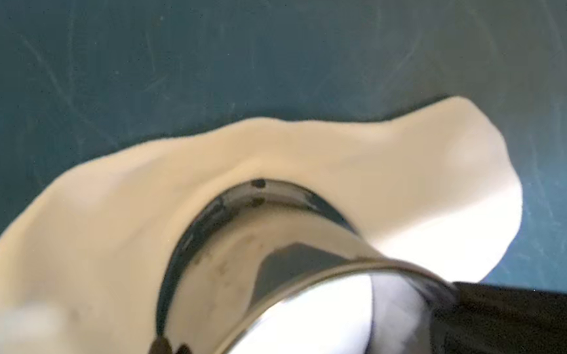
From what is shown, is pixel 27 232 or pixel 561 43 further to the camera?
pixel 561 43

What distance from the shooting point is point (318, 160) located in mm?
140

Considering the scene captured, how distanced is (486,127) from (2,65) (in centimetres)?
14.7

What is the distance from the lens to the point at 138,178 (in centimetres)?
11.7

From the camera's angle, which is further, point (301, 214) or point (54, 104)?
point (301, 214)

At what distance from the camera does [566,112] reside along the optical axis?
0.572 ft

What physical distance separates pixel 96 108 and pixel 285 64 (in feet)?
0.18

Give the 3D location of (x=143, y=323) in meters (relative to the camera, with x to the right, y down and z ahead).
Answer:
(-0.040, 0.039, 0.125)

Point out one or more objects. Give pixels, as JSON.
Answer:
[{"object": "steel ring cup", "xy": [278, 260]}]

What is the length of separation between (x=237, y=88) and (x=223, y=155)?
1.8cm

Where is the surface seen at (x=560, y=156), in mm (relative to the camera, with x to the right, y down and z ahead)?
(91, -9, 179)

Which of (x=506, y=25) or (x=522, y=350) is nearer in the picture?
(x=522, y=350)

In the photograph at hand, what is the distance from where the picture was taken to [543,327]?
0.10 m

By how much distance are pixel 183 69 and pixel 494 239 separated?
4.89 inches

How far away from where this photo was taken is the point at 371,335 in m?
0.15

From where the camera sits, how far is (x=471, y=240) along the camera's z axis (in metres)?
0.17

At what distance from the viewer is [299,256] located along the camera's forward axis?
0.354 feet

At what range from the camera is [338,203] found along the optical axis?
14.7 centimetres
